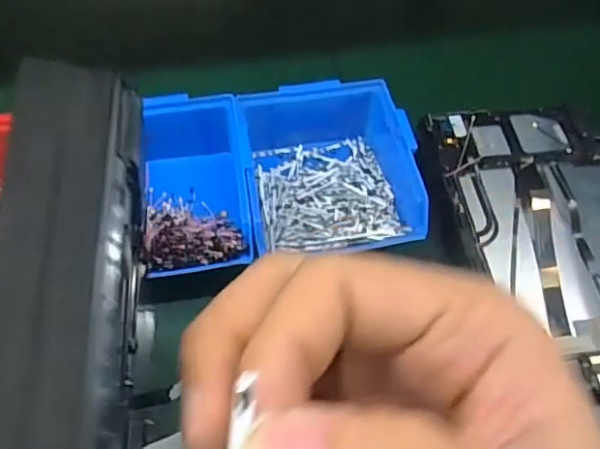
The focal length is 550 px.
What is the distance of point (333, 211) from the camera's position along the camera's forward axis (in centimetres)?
42.8

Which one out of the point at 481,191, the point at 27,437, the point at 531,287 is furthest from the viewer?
the point at 481,191

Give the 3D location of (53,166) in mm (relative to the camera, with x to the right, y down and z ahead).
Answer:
(-53, -12, 119)

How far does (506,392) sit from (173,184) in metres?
0.356

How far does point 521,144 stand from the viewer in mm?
454

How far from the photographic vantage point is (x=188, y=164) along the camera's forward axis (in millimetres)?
437

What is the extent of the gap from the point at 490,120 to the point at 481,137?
0.023m

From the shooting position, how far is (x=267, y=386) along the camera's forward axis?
0.338 feet

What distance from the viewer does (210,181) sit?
0.439 meters

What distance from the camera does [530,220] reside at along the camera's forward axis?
1.370ft

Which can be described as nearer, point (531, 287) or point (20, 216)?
point (20, 216)

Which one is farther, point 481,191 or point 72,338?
point 481,191

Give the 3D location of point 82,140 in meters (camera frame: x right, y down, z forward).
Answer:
(-0.048, -0.019, 0.123)

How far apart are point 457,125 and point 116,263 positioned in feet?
1.294

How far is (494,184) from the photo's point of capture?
1.438ft

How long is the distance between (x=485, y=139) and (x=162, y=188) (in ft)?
0.871

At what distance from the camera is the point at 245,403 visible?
100 millimetres

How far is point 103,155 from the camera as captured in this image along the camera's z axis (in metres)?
0.123

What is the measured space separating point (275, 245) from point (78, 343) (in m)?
0.304

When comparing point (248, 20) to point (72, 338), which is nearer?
point (72, 338)

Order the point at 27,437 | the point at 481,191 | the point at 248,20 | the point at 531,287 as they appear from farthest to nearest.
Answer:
the point at 248,20 → the point at 481,191 → the point at 531,287 → the point at 27,437

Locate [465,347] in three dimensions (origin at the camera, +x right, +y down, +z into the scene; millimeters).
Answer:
(36, 27, 122)

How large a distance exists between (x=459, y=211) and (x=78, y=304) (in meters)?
0.353
